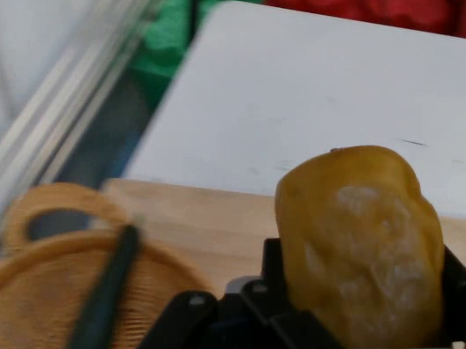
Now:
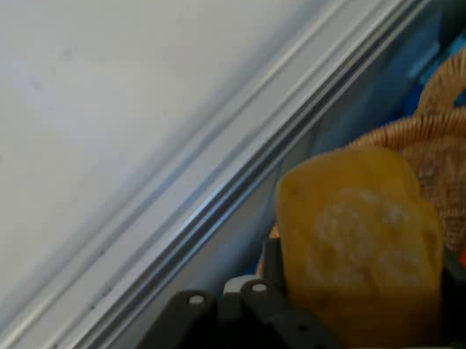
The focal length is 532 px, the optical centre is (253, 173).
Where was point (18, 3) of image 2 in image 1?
out of view
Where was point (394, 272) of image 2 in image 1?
moved
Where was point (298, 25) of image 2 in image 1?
out of view
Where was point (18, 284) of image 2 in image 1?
out of view
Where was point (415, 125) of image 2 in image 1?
[10, 263]
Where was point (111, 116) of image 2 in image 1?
out of view
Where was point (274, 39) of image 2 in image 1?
out of view
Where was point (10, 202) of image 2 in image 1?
out of view
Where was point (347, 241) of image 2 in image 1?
moved
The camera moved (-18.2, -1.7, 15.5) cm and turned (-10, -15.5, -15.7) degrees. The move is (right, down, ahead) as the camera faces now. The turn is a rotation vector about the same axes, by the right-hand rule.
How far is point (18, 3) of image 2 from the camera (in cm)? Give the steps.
Same point in image 1: out of view, so can't triangulate
Depth by eye ≈ 34.7 cm
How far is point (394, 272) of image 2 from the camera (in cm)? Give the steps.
Same point in image 1: it moved, so can't triangulate
Depth by eye ≈ 13.8 cm
